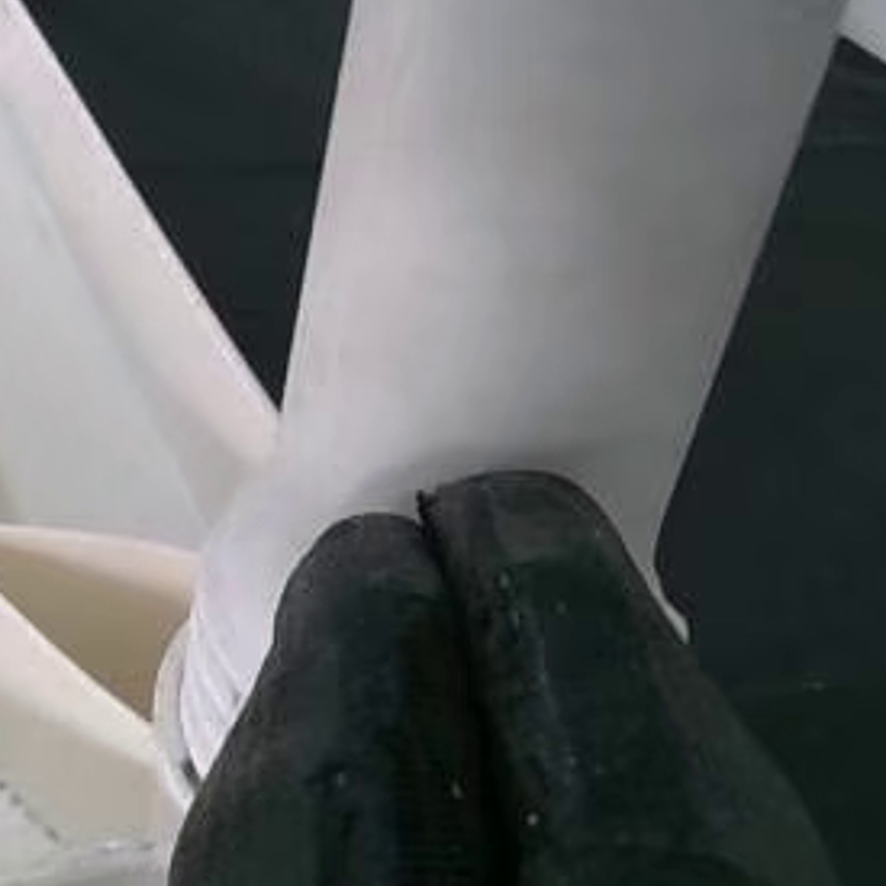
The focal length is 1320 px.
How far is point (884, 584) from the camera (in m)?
0.24
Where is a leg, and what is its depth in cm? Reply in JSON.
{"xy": [594, 124], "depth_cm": 8.4}
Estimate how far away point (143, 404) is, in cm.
21.1
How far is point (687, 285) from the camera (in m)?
0.09
